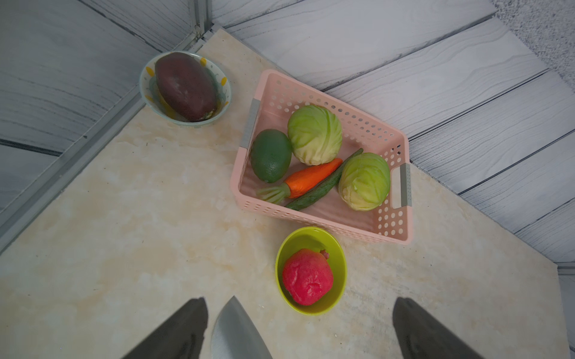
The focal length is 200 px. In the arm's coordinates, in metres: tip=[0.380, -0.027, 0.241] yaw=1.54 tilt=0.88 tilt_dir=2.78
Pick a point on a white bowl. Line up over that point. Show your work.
White bowl: at (146, 78)
Going straight down, the gripper lands at: (236, 277)
Offset right in the picture ≈ -0.151 m
Offset up in the picture ≈ 0.244 m
Picture right, in the arm's axes = (cos(yaw), sin(yaw)) = (cos(1.54), sin(1.54)) = (0.031, 1.000)
Picture up, in the arm's axes = (-sin(yaw), cos(yaw)) = (-1.000, 0.031)
Move = offset right × picture right + offset up × picture up = -0.151 × (0.031, 1.000) + 0.244 × (-1.000, 0.031) = (-0.249, -0.143) m
Target = tip + move = (0.380, -0.027) + (-0.249, -0.143) = (0.131, -0.170) m
Distance to move = √((-0.249)² + (-0.143)²) = 0.287 m
Lined up before moving (within 0.02 m)? 0.287 ≥ 0.02, so no
